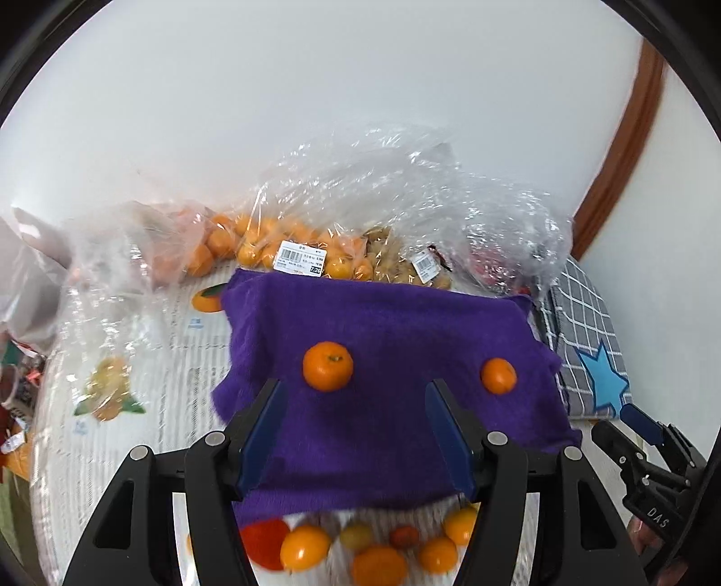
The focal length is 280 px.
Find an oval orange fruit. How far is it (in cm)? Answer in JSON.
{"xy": [326, 363], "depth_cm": 21.9}
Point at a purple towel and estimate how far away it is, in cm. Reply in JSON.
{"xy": [354, 446], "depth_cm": 21.0}
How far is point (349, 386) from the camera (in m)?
0.246
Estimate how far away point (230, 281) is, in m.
0.287
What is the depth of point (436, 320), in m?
0.322
